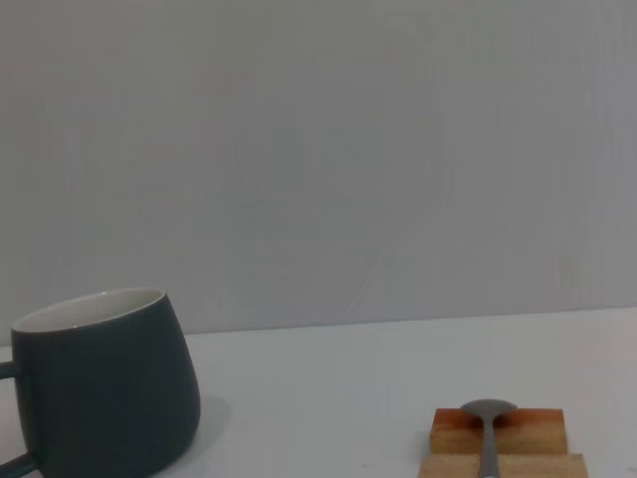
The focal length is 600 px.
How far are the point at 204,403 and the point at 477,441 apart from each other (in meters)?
0.192

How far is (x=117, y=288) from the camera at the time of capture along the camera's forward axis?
57.5 cm

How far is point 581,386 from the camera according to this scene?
366 millimetres

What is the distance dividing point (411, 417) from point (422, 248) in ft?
0.612

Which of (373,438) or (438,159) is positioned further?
(438,159)

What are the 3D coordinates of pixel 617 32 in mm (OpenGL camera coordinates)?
(215, 153, -447)

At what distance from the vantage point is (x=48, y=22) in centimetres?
50.6

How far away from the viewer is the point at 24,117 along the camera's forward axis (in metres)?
0.538

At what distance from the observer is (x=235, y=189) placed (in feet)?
1.708

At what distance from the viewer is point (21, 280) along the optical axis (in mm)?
599

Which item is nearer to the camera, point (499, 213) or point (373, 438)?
point (373, 438)

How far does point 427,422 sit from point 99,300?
0.678 feet

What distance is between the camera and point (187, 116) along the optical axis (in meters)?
0.510

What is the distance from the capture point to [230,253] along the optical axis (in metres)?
0.538

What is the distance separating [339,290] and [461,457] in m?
0.255

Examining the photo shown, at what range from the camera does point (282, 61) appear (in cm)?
48.3

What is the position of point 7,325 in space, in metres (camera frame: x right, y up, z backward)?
(-0.324, -0.086, -0.621)

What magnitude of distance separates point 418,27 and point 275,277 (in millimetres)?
238

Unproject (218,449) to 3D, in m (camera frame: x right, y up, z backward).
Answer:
(-0.060, -0.118, -0.342)

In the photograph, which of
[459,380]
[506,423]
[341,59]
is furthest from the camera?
[341,59]

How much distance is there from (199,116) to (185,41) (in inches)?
2.34

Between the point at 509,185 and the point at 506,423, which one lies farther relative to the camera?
the point at 509,185

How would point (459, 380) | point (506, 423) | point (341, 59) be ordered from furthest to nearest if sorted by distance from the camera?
1. point (341, 59)
2. point (459, 380)
3. point (506, 423)
